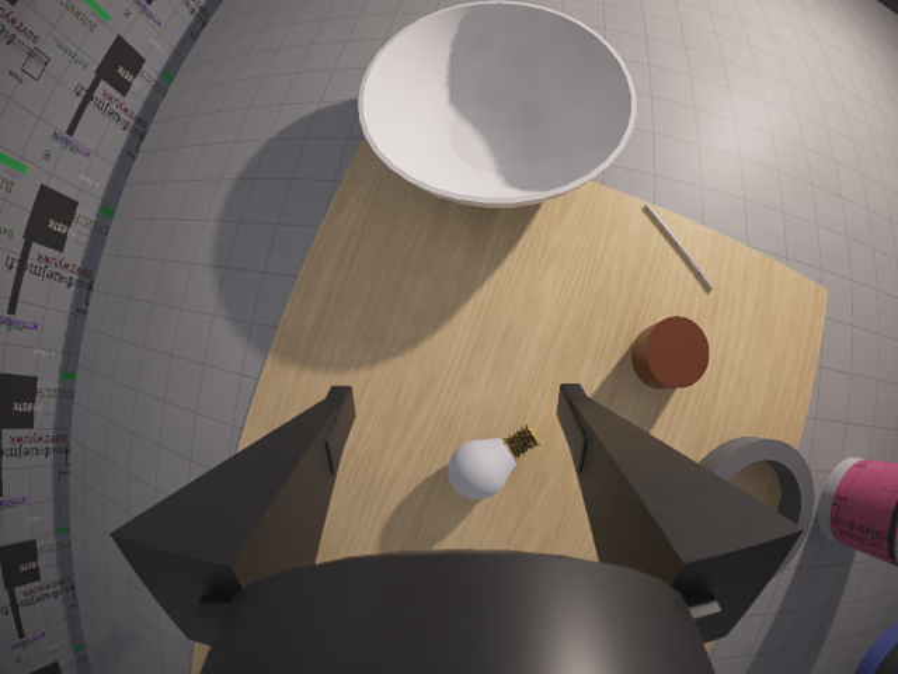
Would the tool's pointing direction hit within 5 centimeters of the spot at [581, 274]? no
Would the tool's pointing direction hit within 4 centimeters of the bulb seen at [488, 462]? no
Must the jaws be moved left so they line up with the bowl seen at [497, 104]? no
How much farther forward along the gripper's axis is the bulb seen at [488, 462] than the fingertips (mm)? 41 millimeters forward.
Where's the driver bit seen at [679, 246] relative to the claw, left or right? My answer: right.
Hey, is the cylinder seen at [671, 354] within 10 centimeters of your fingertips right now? no
